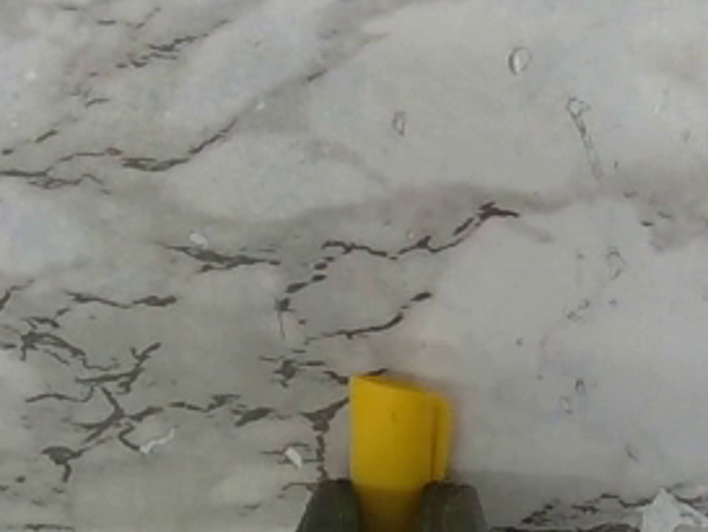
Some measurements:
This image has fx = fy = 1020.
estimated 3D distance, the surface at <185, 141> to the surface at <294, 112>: 1.7 centimeters
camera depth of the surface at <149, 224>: 15.4 centimeters
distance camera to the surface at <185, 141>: 15.2 centimeters
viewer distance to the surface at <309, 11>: 14.8 centimeters
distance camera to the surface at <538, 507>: 14.8 centimeters
